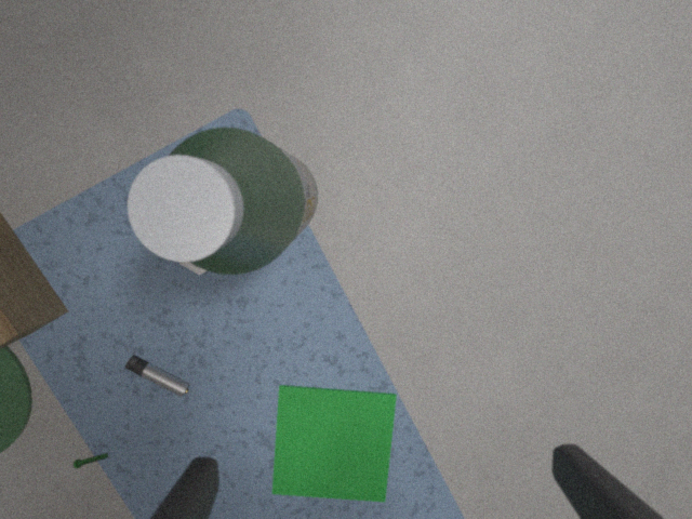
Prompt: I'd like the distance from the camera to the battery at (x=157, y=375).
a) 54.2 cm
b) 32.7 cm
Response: b

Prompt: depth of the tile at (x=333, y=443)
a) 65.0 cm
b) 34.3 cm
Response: b

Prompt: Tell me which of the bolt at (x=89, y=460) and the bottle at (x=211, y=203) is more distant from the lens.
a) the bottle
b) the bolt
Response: b

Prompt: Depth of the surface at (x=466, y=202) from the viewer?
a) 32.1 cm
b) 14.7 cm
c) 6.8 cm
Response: a

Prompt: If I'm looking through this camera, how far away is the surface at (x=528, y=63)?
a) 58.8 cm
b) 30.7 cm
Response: b

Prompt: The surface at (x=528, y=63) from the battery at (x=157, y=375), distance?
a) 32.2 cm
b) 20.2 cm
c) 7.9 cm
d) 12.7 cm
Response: a

